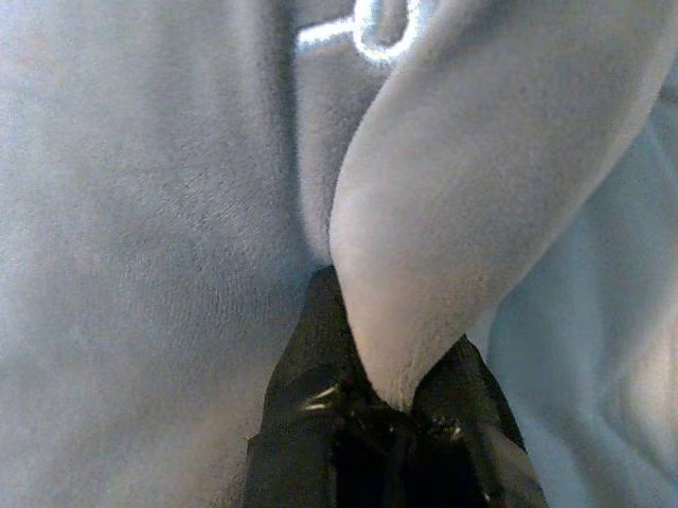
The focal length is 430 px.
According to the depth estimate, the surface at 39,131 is 3.6 inches from the camera.
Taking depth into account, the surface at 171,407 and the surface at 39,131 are 2.6 inches apart.
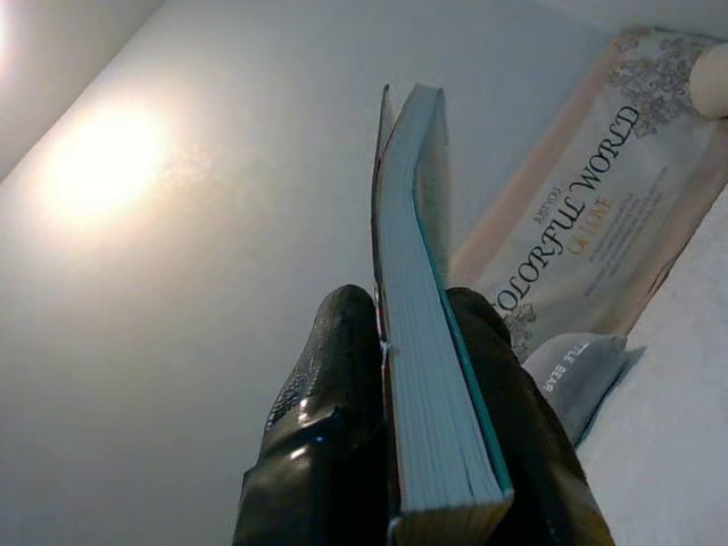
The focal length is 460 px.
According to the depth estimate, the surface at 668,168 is 41.4 inches from the camera.
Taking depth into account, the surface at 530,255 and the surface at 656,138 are 15.8 inches apart.
